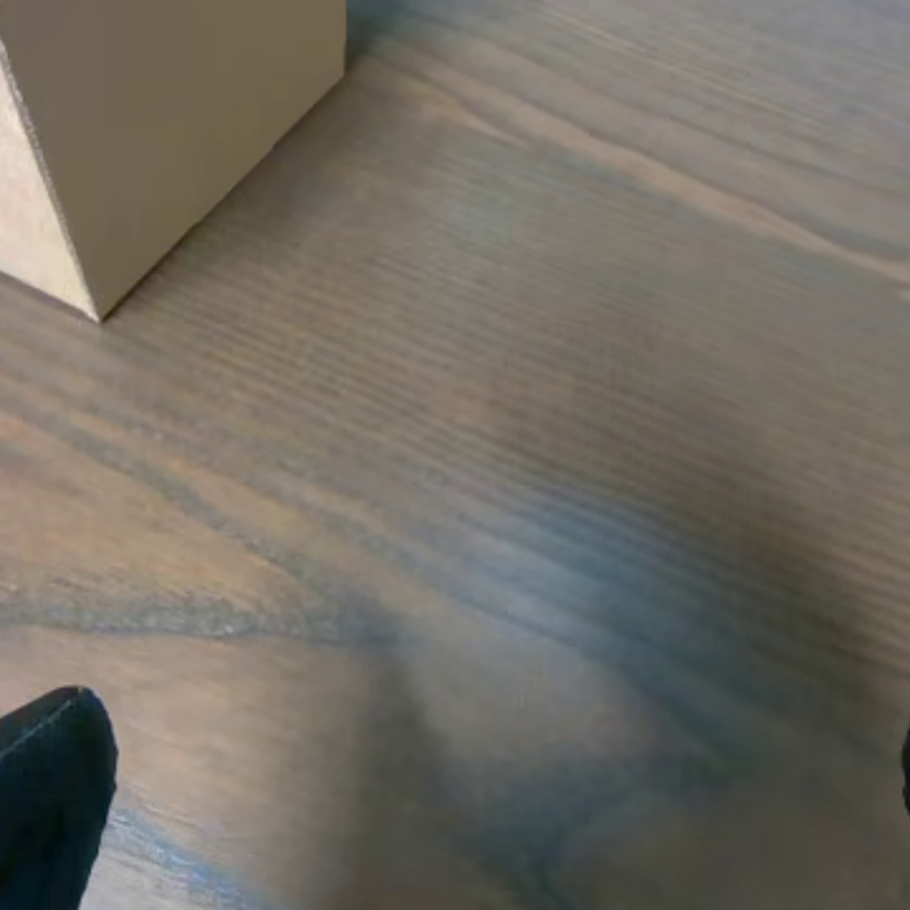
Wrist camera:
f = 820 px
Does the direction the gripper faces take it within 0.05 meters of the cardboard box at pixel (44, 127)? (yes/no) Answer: no
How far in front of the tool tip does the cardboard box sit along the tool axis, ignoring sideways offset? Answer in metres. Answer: about 0.115 meters
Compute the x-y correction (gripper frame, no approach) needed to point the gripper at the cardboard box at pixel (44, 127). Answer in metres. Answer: left: 0.099 meters and up: 0.062 meters
